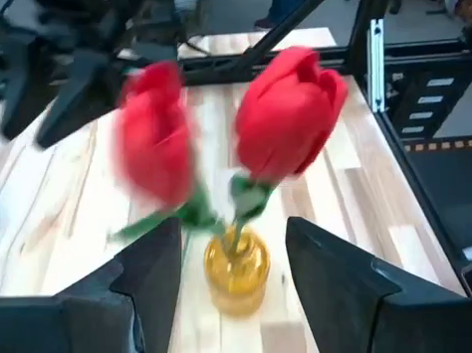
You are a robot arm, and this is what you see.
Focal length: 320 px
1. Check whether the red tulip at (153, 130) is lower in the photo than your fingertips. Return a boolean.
False.
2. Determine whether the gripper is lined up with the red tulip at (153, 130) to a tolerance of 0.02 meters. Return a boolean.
False
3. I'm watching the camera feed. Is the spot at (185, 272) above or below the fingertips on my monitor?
Below.
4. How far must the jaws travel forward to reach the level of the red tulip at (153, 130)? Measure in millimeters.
Roughly 13 millimeters.
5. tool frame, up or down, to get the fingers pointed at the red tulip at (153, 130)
Up.
